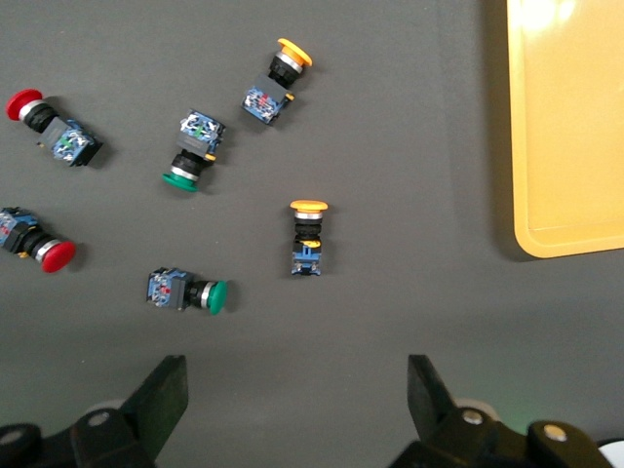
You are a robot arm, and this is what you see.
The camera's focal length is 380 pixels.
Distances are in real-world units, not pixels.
Quick check: how far is the point at (535, 131) from the point at (487, 270)?
160 mm

How do the point at (487, 270) and the point at (192, 148) compare, which is closer to the camera?
the point at (192, 148)

Looking at this photo, what's the depth of the point at (22, 257)?
423 mm

Judging from the image, how far is the point at (22, 257) from the point at (508, 396)?
600 mm

If I'm looking through this camera, how far away is the point at (535, 131)?
399 mm

How much distance separates the camera from the point at (195, 81)?
390 mm

What is the true 3D distance from the point at (195, 81) to the point at (130, 214)?
161 mm

Please report the distance between the lens and the point at (130, 214).
415 mm

